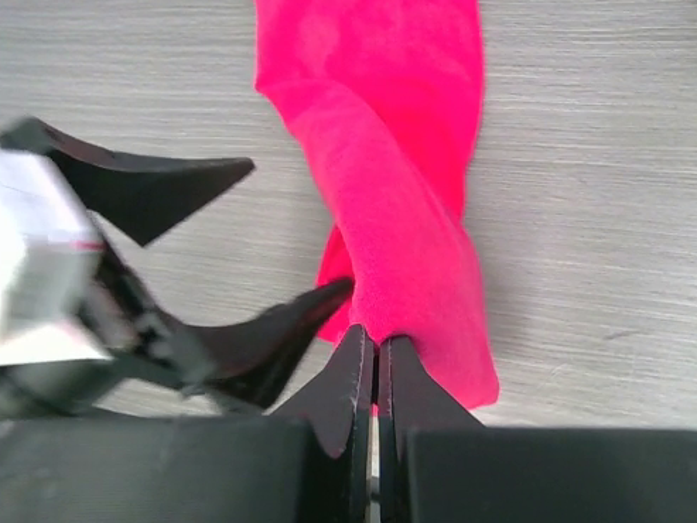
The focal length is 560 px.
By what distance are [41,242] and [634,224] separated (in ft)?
1.35

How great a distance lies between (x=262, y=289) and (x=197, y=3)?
31.7 cm

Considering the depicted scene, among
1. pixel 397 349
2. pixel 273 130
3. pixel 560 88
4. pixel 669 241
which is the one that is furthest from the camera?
pixel 273 130

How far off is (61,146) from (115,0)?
1.586ft

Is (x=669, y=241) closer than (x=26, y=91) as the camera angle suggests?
Yes

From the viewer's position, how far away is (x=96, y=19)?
2.098ft

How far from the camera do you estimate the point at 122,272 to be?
0.24 metres

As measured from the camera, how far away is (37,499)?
3.3 cm

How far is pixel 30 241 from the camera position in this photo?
15.4 cm

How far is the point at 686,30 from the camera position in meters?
0.43

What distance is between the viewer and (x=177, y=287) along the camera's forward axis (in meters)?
0.55

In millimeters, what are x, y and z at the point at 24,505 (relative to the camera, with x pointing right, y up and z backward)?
(-19, -14, -33)

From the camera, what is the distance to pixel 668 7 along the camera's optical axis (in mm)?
441

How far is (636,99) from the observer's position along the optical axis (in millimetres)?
438

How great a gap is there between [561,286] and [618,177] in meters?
0.10

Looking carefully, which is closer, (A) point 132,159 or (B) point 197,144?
(A) point 132,159

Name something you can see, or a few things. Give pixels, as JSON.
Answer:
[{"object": "shirt", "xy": [386, 105]}]

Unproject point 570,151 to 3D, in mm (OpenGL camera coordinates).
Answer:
(185, 91, -449)
